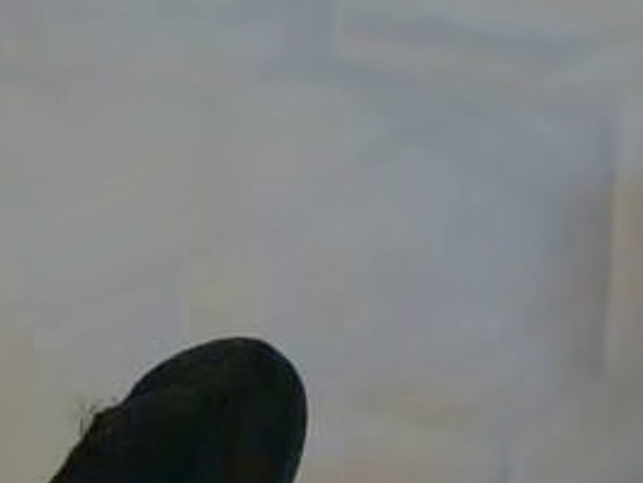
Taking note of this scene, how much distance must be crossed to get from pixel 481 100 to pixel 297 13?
65 mm

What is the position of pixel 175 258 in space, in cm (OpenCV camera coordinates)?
(-3.8, 0.5, 27.7)

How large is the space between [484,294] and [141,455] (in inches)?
7.74

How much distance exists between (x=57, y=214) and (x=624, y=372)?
160 millimetres

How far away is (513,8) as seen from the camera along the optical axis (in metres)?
0.312

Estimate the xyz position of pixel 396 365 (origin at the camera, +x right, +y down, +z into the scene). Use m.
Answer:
(0.020, 0.033, 0.258)

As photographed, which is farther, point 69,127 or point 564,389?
point 69,127

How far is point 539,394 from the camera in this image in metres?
0.255

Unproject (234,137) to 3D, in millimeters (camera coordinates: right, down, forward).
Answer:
(-24, -29, 296)

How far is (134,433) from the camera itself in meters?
0.082

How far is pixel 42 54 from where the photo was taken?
318 mm

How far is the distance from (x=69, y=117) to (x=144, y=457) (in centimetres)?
23.9

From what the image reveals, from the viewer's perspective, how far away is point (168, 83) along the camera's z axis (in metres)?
0.308

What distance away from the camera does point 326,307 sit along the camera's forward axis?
0.873 ft

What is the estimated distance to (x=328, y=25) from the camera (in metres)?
0.315

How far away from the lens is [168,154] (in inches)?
11.61

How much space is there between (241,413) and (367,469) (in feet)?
0.543

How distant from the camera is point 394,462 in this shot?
9.76 inches

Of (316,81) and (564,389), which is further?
(316,81)

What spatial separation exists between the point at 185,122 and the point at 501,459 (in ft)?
0.436
